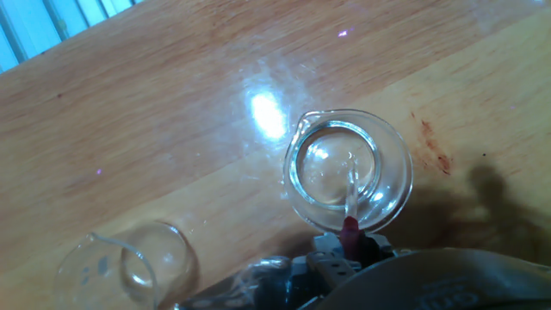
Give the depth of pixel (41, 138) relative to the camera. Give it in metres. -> about 0.353 metres
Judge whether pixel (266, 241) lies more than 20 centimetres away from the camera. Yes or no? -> yes
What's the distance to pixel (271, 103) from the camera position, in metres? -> about 0.344 metres
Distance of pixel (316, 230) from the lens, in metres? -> about 0.344 metres
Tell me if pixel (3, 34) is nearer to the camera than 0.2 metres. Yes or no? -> no
